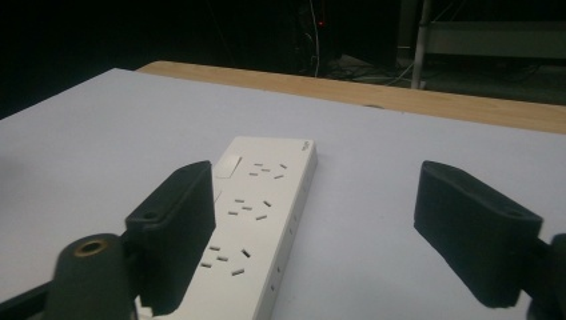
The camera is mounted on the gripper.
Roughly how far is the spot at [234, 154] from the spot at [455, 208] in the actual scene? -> Just about 8.8 in.
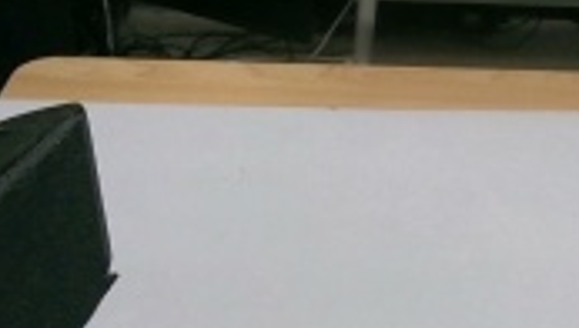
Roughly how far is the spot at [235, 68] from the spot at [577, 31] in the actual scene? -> Just about 86.6 in.
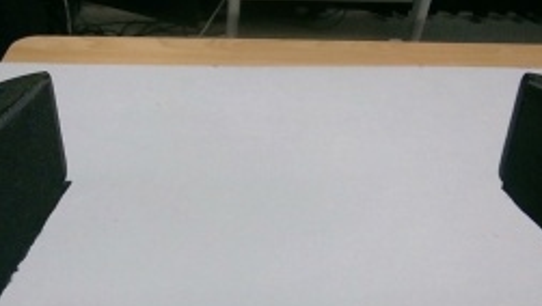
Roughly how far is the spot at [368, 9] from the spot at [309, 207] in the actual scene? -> Just about 94.2 in.
